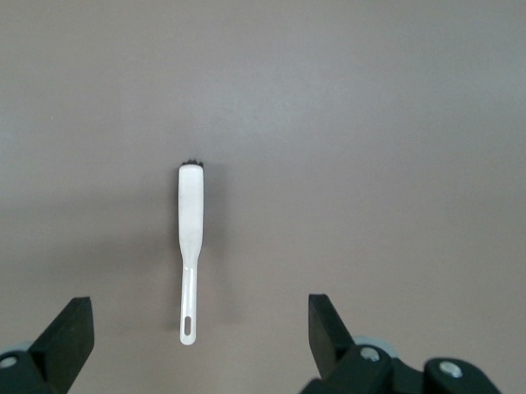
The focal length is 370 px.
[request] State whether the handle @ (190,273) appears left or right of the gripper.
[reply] left
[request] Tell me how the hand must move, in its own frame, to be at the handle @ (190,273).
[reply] 42 mm to the left, then 157 mm down, then 408 mm forward
